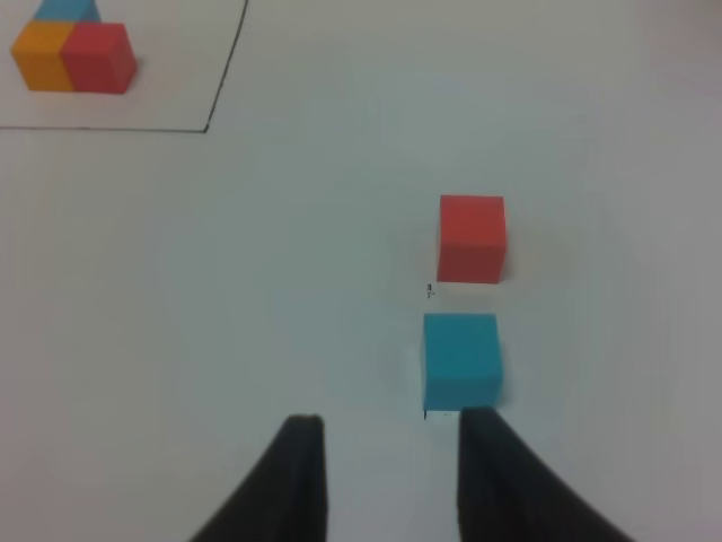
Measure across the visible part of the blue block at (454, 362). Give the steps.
True size ≈ 4.0 cm
Edges: (424, 362), (501, 362)
Apparent size = 501 − 424 = 77 px
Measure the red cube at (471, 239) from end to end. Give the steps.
True size ≈ 5.5 cm
Edges: (470, 283), (474, 196)
Apparent size = √((474 − 470)² + (283 − 196)²) = 87 px
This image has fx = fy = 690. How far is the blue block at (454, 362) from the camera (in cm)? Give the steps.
Depth = focal length × true size / apparent size = 690 × 4.0 / 77 = 35.8 cm
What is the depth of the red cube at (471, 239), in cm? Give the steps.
Depth = focal length × true size / apparent size = 690 × 5.5 / 87 = 43.6 cm
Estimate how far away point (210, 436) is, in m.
0.376
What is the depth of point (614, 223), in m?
0.474
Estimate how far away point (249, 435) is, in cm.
37.7
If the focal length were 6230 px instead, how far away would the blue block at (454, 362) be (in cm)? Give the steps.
Depth = focal length × true size / apparent size = 6230 × 4.0 / 77 = 323.6 cm
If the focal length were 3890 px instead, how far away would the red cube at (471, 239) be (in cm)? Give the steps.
Depth = focal length × true size / apparent size = 3890 × 5.5 / 87 = 245.9 cm
